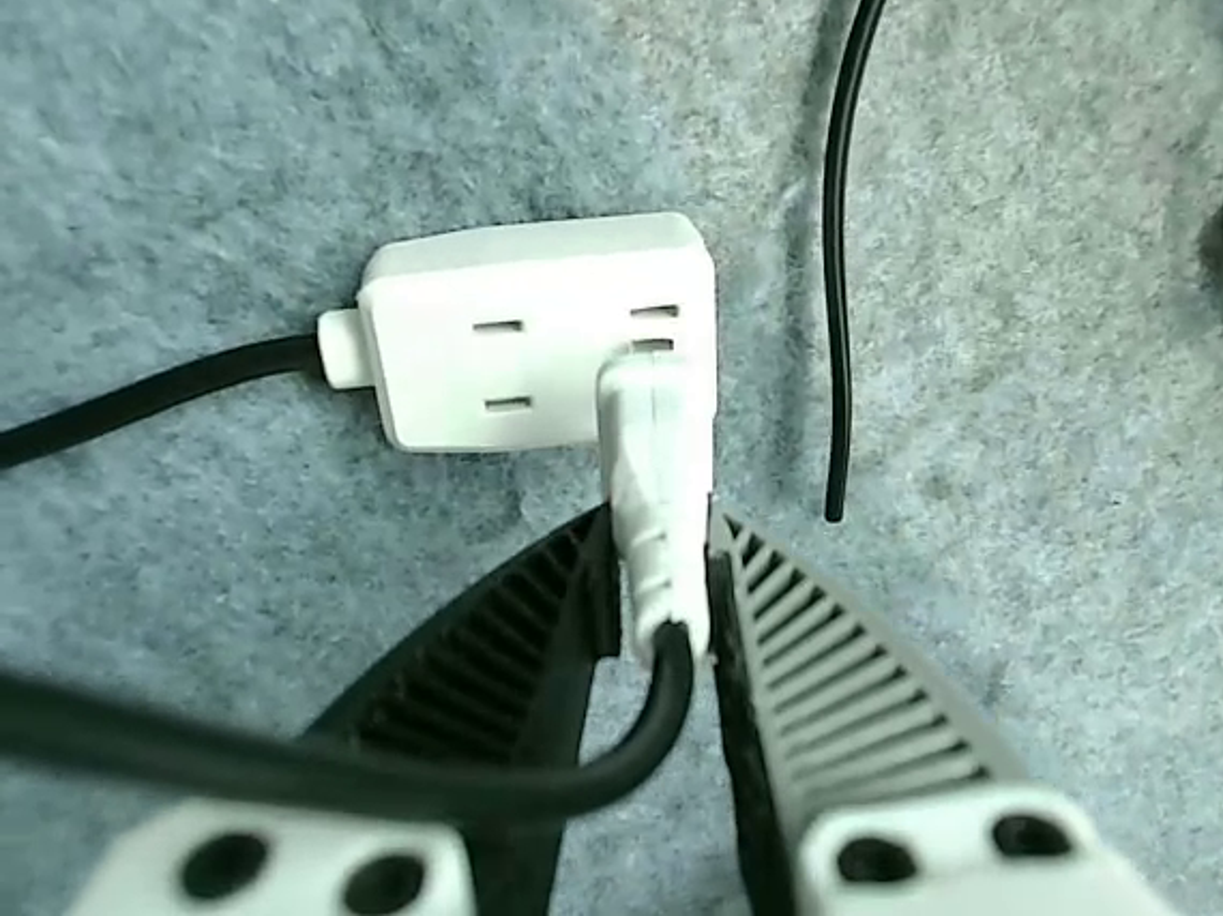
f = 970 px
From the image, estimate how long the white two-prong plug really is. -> 0.034 meters.
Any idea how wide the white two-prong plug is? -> 0.011 meters.
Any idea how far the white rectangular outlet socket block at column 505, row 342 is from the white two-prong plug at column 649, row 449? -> 0.031 meters.
